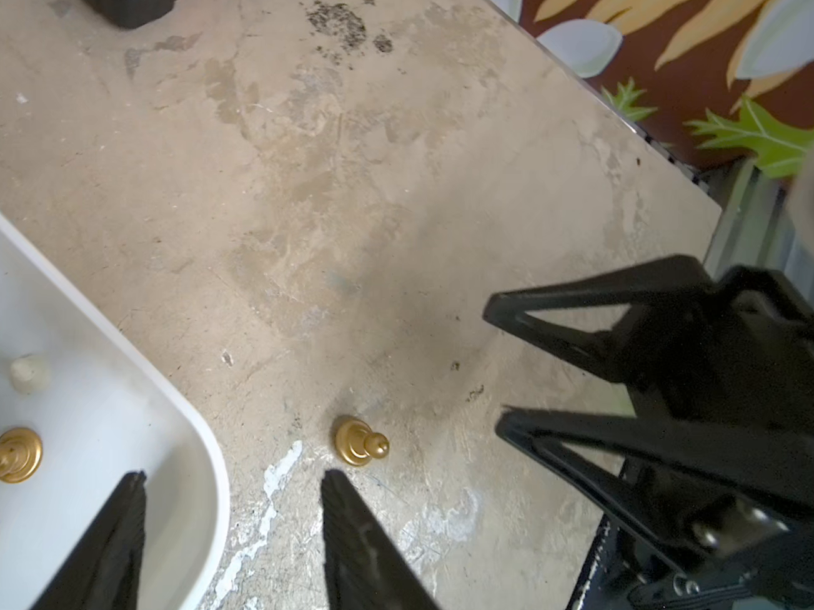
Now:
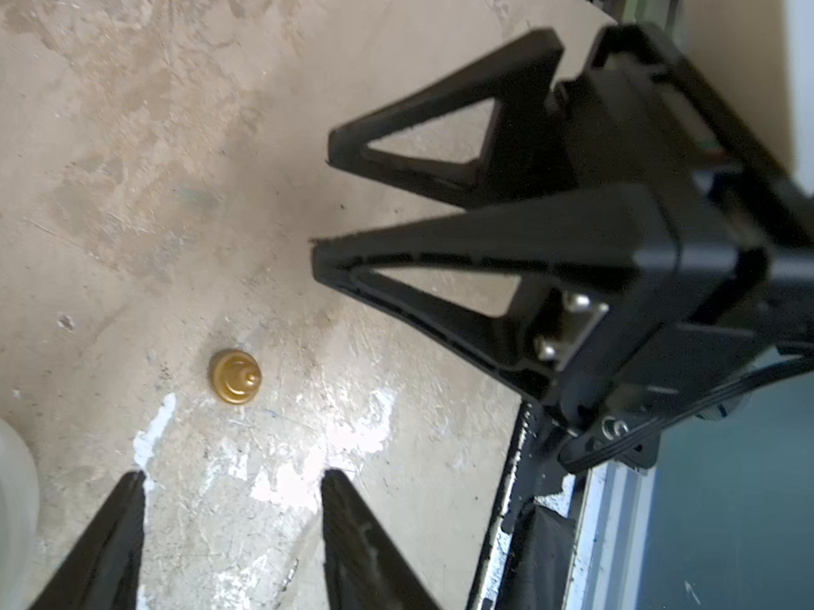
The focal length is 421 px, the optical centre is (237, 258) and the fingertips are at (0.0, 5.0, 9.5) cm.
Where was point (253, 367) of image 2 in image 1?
[372, 438]
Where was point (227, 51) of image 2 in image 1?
[379, 167]
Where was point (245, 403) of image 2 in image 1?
[358, 466]
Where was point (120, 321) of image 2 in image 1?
[268, 369]
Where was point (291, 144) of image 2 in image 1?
[421, 255]
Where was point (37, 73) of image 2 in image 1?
[234, 156]
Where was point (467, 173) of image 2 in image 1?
[596, 343]
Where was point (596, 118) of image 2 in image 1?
[749, 352]
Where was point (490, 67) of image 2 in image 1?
[648, 282]
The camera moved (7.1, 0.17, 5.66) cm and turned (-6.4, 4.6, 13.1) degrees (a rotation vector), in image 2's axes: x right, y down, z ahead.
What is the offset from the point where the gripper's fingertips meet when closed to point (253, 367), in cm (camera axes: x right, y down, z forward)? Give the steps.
Match in image 1: (372, 438)
Lens distortion: small
Corrected for the turn = (372, 438) rotated by (6.4, -4.6, -13.1) degrees = (361, 353)
Shift in x = 361 - 253 = 108 px
Pixels from centre = 361 - 237 = 124 px
Depth = (focal length × move right - pixels from centre × move ahead) / shift = (421 × 7.1 - 124 × 5.66) / 108 = (2989.1 - 701.84) / 108 = 2287.26 / 108 = 21.2 cm
Right of the camera ≈ 0.8 cm
Down from the camera ≈ 5.2 cm
Offset = (right, down, depth) - fingertips = (0.8, 5.2, 21.2) - (0.0, 5.0, 9.5) = (0.8, 0.2, 11.7) cm
Would the fingertips close on that exact spot? no
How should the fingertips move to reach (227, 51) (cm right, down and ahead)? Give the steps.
Match in image 1: (379, 167)
Lens distortion: small
Corrected for the turn = (379, 167) rotated by (6.4, -4.6, -13.1) degrees = (317, 92)
Shift in x = 317 - 227 = 90 px
Pixels from centre = 317 - 237 = 80 px
Depth = (focal length × move right - pixels from centre × move ahead) / shift = (421 × 7.1 - 80 × 5.66) / 90 = (2989.1 - 452.8) / 90 = 2536.3 / 90 = 28.2 cm
Right of the camera ≈ -0.7 cm
Down from the camera ≈ -13.0 cm
Offset = (right, down, depth) - fingertips = (-0.7, -13.0, 28.2) - (0.0, 5.0, 9.5) = (-0.7, -18.0, 18.7) cm
Would the fingertips close on that exact spot? no
